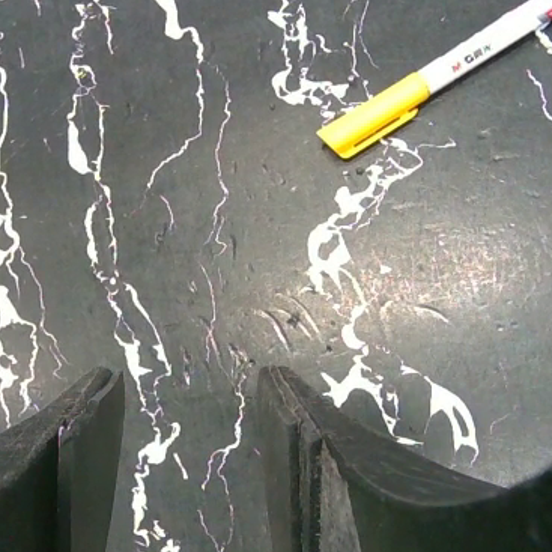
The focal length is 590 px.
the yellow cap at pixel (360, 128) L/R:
right
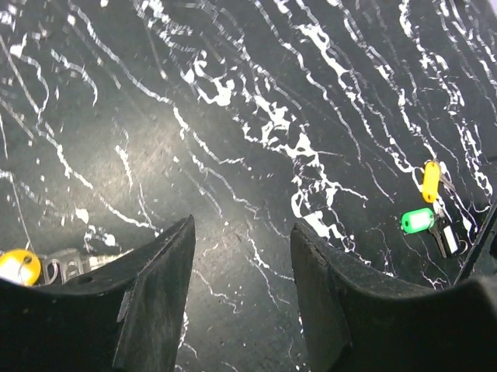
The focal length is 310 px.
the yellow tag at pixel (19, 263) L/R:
left
